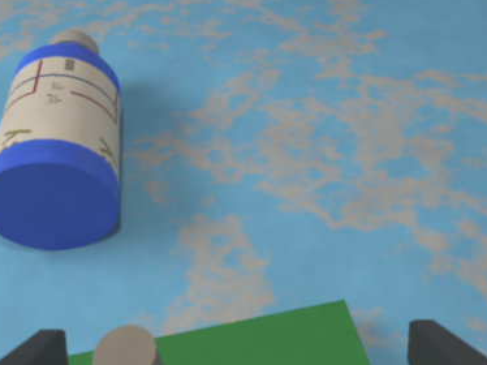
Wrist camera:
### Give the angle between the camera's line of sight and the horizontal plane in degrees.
About 45°

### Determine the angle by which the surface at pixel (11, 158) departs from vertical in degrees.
About 73°

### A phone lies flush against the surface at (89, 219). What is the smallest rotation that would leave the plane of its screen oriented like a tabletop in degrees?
About 90°

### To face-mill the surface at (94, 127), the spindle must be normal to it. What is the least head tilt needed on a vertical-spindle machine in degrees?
About 51°

